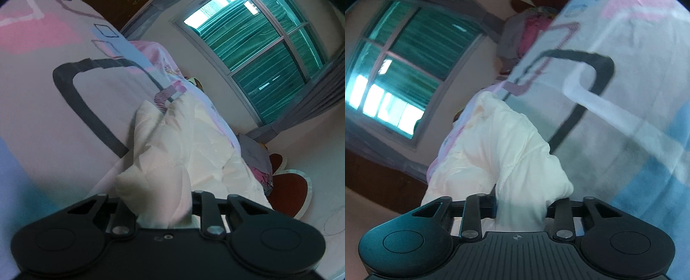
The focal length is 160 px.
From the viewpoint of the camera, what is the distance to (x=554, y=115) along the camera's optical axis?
245 mm

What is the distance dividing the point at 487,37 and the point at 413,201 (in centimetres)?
237.3

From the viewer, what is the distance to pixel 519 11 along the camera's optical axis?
4.123 feet

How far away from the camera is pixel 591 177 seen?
6.13 inches

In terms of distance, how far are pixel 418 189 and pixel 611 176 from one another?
232.3 cm

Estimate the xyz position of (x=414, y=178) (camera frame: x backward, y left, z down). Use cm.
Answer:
(-172.6, 131.2, 37.1)

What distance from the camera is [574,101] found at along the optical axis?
8.63 inches

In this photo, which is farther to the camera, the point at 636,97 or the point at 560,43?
the point at 560,43

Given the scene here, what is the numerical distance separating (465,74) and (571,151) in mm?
1710

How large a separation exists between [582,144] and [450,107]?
1745 mm

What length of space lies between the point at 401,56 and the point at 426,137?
3.394 ft

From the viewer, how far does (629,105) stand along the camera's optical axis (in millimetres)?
144

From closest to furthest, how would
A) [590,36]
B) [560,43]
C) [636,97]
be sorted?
[636,97] → [590,36] → [560,43]

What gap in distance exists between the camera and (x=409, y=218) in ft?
0.19

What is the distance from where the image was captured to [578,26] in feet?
1.00

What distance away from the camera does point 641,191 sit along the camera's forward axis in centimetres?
10.8

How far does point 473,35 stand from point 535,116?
1.74 metres

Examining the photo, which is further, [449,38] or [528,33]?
[449,38]

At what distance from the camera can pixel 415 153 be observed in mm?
1692

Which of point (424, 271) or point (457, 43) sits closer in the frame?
point (424, 271)

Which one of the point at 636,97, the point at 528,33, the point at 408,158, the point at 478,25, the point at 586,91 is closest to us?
the point at 636,97

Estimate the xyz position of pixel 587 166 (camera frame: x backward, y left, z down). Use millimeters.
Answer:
(-165, -76, 19)

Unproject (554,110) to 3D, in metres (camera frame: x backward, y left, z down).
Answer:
(-0.250, -0.058, -0.063)
